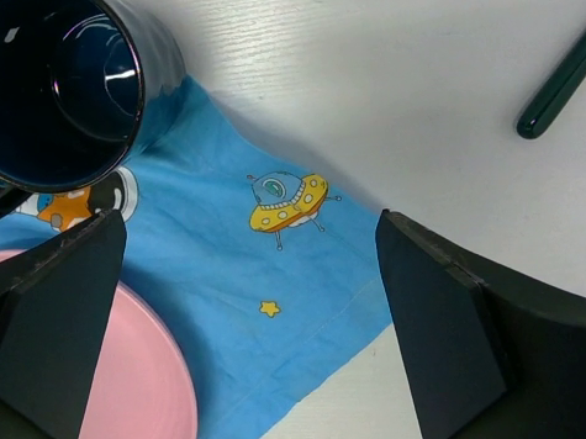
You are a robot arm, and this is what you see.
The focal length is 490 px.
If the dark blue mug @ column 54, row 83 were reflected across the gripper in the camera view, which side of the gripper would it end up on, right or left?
right
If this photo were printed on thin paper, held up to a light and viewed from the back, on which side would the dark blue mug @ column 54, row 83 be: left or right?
right
